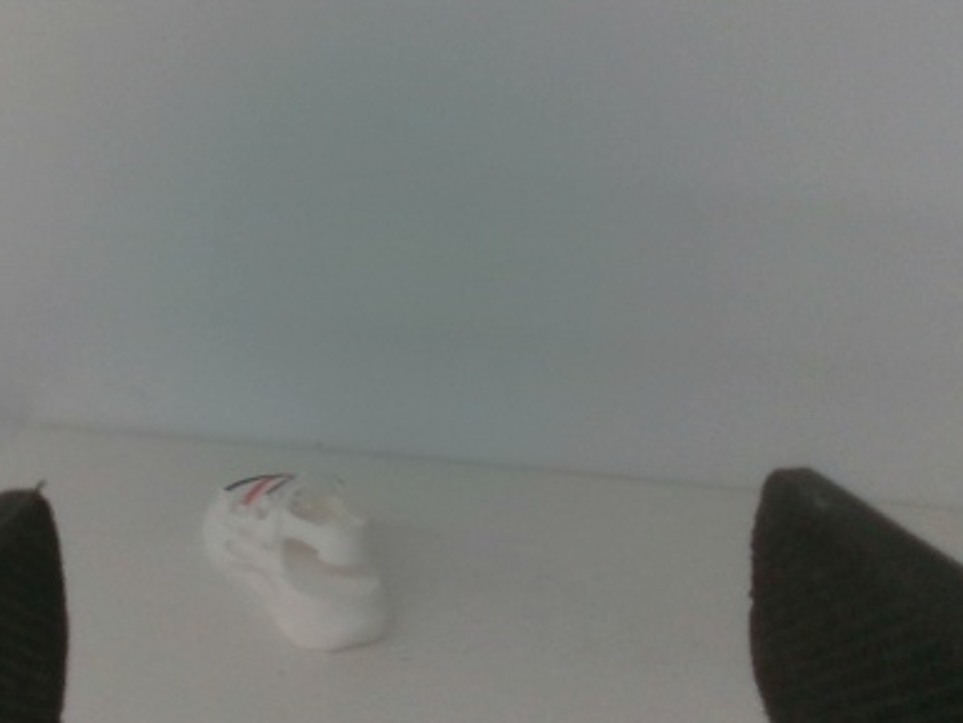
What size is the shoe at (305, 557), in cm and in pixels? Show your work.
Actual size ~ 10.1 cm
Edges: (233, 484), (381, 633)
Apparent size = sqrt((381 - 233)**2 + (633 - 484)**2) = 210 px
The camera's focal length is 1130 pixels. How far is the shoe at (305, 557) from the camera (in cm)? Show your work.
Distance = focal length * actual size / apparent size = 1130 * 10.1 / 210 = 54.3 cm
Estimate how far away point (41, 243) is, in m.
0.638
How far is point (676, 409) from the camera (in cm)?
65.4
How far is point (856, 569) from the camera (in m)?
0.095
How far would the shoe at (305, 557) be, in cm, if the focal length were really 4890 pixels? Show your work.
Distance = focal length * actual size / apparent size = 4890 * 10.1 / 210 = 235.2 cm
